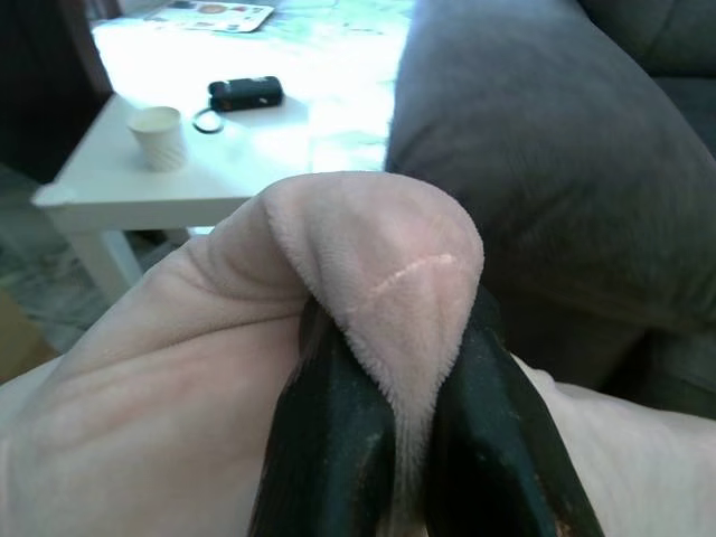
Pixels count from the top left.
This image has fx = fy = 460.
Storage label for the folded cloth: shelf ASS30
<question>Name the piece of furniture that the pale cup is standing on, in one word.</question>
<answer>Table</answer>
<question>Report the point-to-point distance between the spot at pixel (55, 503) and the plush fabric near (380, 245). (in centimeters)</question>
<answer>8.9 centimetres.</answer>
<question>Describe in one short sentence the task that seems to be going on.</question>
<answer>A gripper is grasping and handling a soft, pale pink piece of fabric.</answer>
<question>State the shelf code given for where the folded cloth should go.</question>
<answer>Shelf ASS30</answer>
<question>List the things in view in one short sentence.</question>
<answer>There is a pale pink plush cloth, a dark gripper, a white table with a paper cup and a small black cylindrical item, and a dark grey sofa.</answer>
